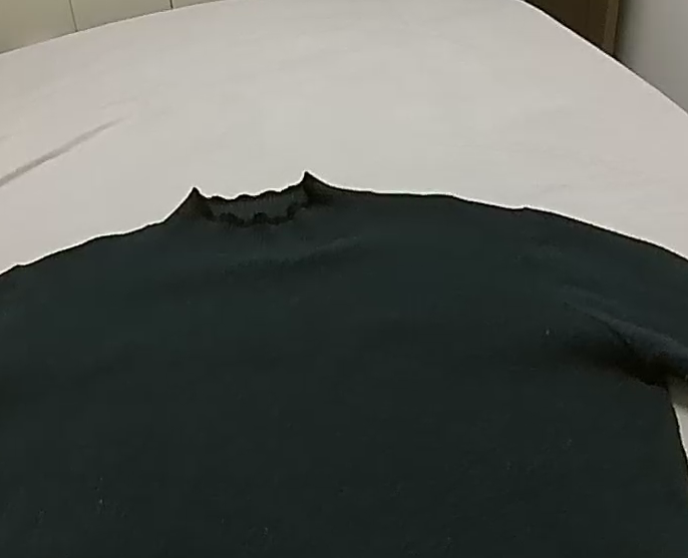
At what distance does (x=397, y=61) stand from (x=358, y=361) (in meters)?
0.685

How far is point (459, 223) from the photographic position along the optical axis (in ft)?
1.523

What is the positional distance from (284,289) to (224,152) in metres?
0.299

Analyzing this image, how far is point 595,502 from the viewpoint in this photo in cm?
26.4

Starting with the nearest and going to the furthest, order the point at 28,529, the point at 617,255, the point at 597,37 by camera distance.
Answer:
the point at 28,529
the point at 617,255
the point at 597,37

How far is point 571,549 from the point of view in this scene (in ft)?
0.800

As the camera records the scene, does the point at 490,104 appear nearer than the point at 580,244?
No

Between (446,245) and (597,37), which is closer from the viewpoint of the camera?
(446,245)

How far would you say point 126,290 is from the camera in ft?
1.429

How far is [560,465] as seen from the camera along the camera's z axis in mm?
283

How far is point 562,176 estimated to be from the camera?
0.569m

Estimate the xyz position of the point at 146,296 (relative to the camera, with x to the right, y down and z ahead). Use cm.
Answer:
(-14.0, 0.8, 42.6)

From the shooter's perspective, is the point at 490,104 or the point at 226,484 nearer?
the point at 226,484

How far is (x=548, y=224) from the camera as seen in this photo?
0.457 metres

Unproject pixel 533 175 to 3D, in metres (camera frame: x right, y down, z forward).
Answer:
(0.178, -0.105, 0.571)

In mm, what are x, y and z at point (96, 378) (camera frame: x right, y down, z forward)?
(-155, 57, 361)

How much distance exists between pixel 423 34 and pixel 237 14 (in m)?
0.523

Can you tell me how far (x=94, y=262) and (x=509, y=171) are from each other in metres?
0.383

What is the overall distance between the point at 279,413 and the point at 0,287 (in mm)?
305

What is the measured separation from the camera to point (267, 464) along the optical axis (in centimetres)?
29.6

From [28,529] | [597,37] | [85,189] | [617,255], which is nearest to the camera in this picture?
[28,529]

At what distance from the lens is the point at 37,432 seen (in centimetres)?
32.7

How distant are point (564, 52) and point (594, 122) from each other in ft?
1.115
